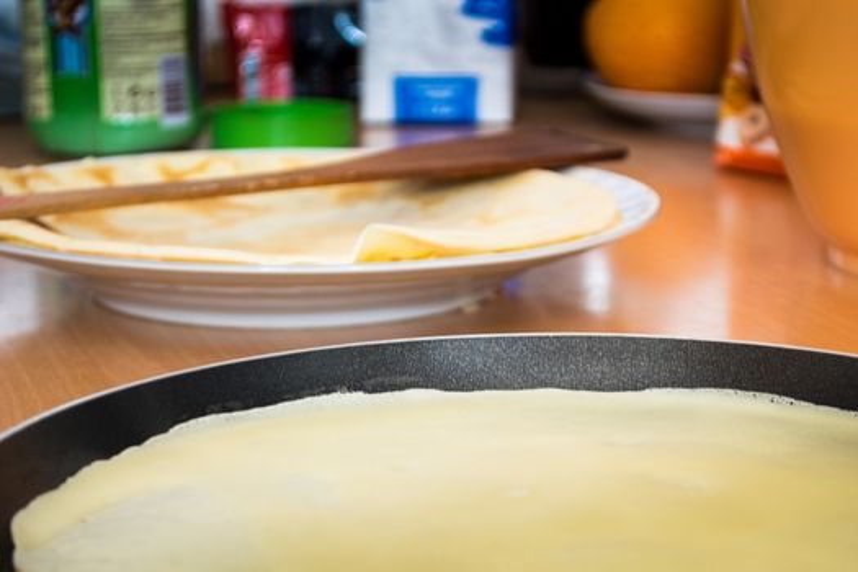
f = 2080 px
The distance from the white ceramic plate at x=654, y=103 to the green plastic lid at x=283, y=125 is 0.28 meters.
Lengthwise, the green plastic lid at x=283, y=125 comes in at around 0.09 meters.
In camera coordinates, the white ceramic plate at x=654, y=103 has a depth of 1.40 meters.
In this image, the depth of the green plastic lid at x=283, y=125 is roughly 1.27 meters.
